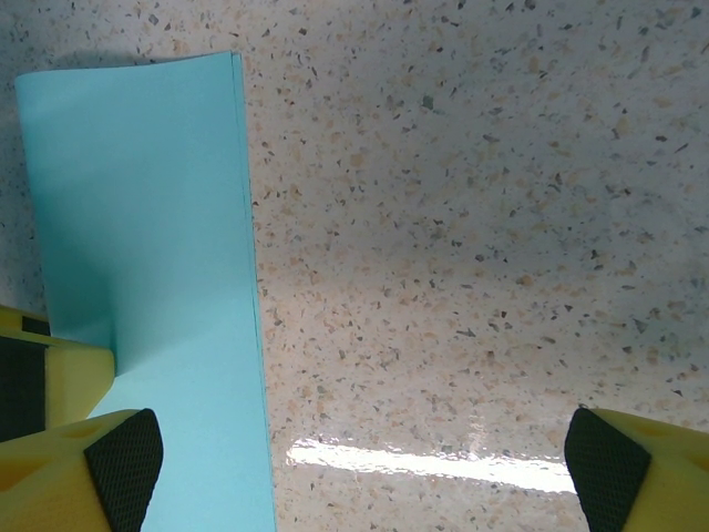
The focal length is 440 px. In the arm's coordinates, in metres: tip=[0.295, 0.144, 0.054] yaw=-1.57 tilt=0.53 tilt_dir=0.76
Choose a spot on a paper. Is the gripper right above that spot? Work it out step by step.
Paper: at (144, 222)
Where the gripper would land: (418, 368)
Gap right in the image ≈ -0.111 m
Gap up in the image ≈ 0.048 m
Image right, in the arm's axes = (cos(yaw), sin(yaw)) = (cos(-1.57), sin(-1.57)) = (0.001, -1.000)
Image up, in the arm's axes = (-sin(yaw), cos(yaw)) = (1.000, 0.001)
Move = gap right × image right + gap up × image up = -0.111 × (0.001, -1.000) + 0.048 × (1.000, 0.001) = (0.048, 0.111) m
Target = tip + move = (0.295, 0.144) + (0.048, 0.111) = (0.343, 0.255) m
Length of the move = √(0.048² + 0.111²) = 0.121 m
Lined up (within 0.02 m)? 0.121 ≥ 0.02, so no
